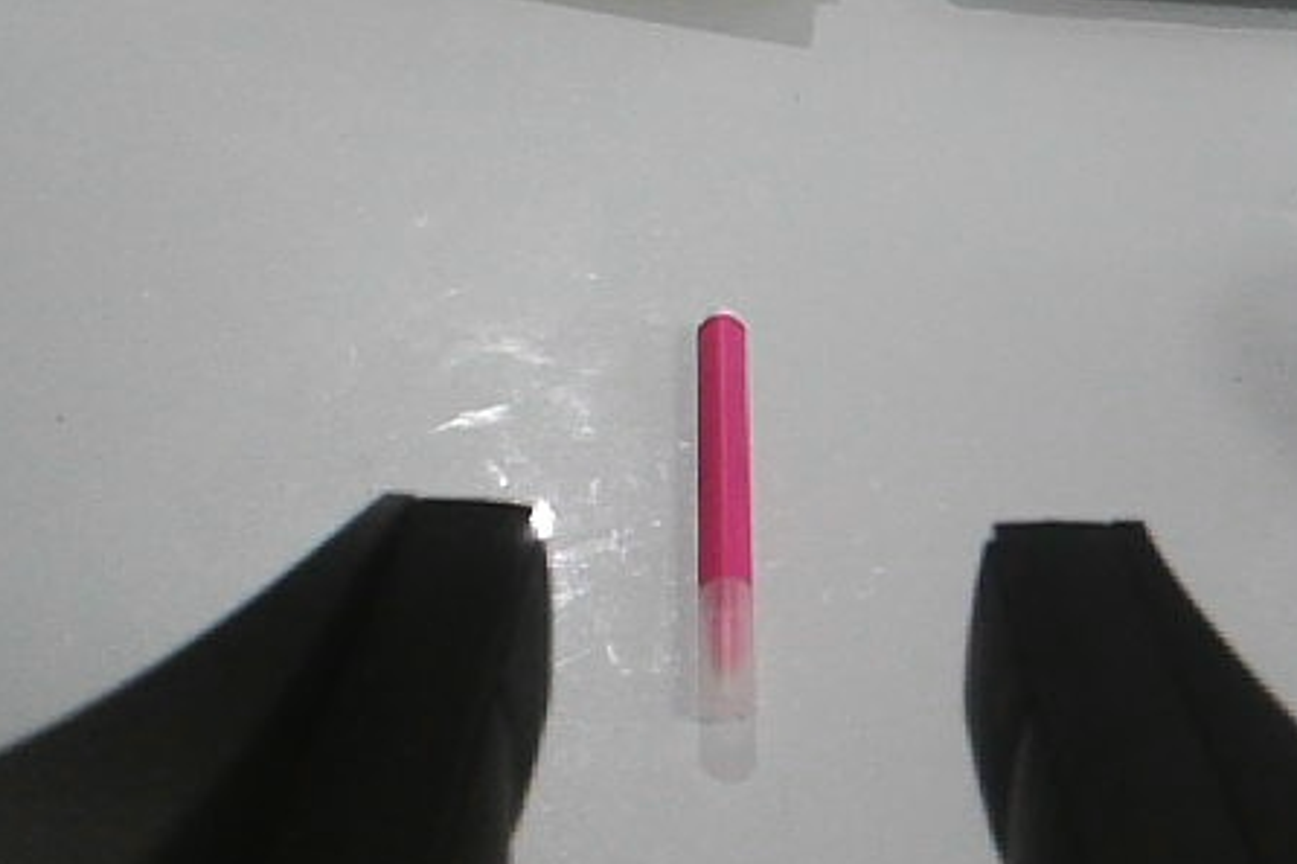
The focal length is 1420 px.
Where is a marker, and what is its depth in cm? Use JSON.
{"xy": [728, 670], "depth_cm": 38.6}
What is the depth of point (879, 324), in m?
0.475
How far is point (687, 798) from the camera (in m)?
0.366
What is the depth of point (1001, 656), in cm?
9.9
